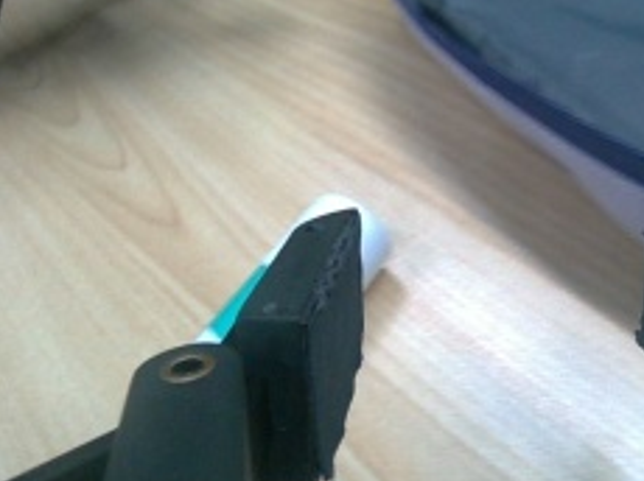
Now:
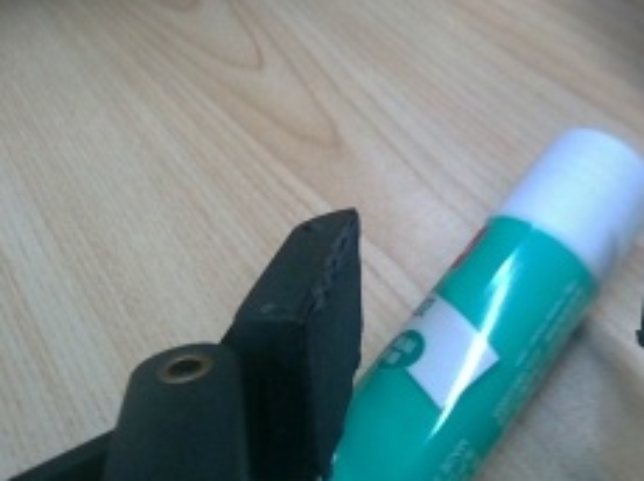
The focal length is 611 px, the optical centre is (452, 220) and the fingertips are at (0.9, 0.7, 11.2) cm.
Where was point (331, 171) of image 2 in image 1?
[170, 245]
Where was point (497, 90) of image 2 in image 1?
[303, 167]
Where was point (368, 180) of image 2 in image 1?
[197, 248]
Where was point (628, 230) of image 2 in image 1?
[368, 265]
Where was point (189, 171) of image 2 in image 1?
[59, 256]
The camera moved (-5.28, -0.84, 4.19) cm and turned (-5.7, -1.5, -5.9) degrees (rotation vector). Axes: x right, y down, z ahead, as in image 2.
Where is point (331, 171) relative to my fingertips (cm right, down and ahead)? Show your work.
Match in image 1: (170, 245)
Lens distortion: small
With the camera's turn undone = (170, 245) rotated by (5.7, 1.5, 5.9) degrees = (190, 156)
Shift in x = 190 − 331 = -141 px
Pixels from centre = 190 − 452 = -262 px
Depth = (focal length × move right − pixels from centre × move ahead) / shift = (611 × (-5.28) − (-262) × 4.19) / (-141) = (-3226.08 − (-1097.78)) / (-141) = -2128.3 / (-141) = 15.1 cm
Right of the camera = (x − centre x) × depth / focal length = (331 − 452) × 15.1 / 611 = -3.0 cm
Down from the camera = (y − centre y) × depth / focal length = (171 − 220) × 15.1 / 611 = -1.2 cm
Offset = (right, down, depth) − fingertips = (-3.0, -1.2, 15.1) − (0.9, 0.7, 11.2) = (-3.9, -1.9, 3.9) cm
Between the fingers? no
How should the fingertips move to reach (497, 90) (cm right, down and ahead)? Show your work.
Match in image 1: (303, 167)
Lens distortion: small
With the camera's turn undone = (303, 167) rotated by (5.7, 1.5, 5.9) degrees = (327, 91)
Shift in x = 327 − 497 = -170 px
Pixels from centre = 327 − 452 = -125 px
Depth = (focal length × move right − pixels from centre × move ahead) / shift = (611 × (-5.28) − (-125) × 4.19) / (-170) = (-3226.08 − (-523.75)) / (-170) = -2702.33 / (-170) = 15.9 cm
Right of the camera = (x − centre x) × depth / focal length = (497 − 452) × 15.9 / 611 = 1.2 cm
Down from the camera = (y − centre y) × depth / focal length = (90 − 220) × 15.9 / 611 = -3.4 cm
Offset = (right, down, depth) − fingertips = (1.2, -3.4, 15.9) − (0.9, 0.7, 11.2) = (0.3, -4.1, 4.7) cm
Between the fingers? no
